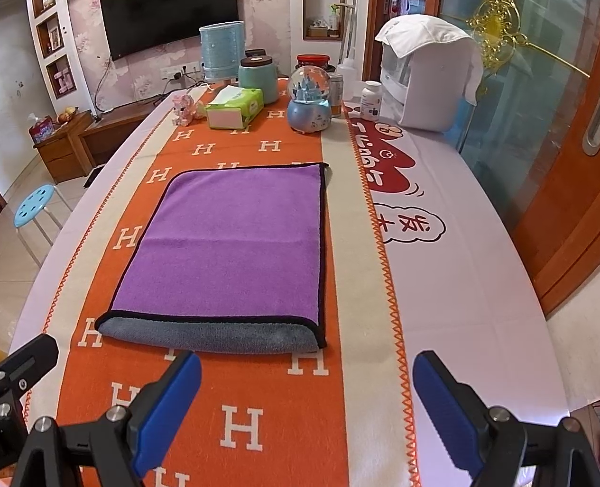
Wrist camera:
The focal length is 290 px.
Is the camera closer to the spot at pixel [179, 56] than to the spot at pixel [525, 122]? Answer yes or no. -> no
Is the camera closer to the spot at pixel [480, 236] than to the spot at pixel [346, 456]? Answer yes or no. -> no
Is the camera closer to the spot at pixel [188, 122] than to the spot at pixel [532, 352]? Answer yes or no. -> no
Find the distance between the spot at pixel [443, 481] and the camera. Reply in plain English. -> Roughly 196 mm from the viewpoint.
